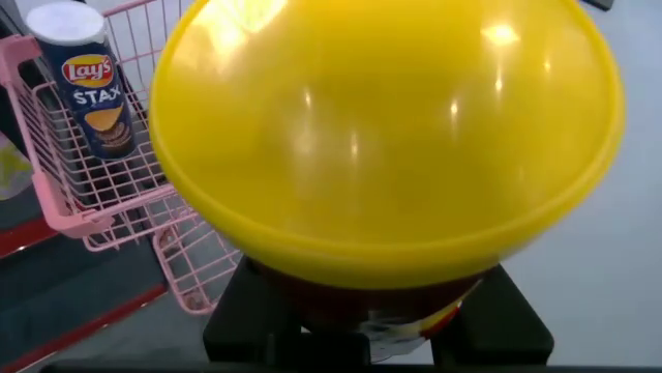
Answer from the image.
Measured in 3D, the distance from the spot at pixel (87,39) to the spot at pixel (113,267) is 0.714 meters.
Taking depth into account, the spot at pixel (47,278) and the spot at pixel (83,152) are 0.566 meters apart.
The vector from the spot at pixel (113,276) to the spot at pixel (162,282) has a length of 0.123 meters.
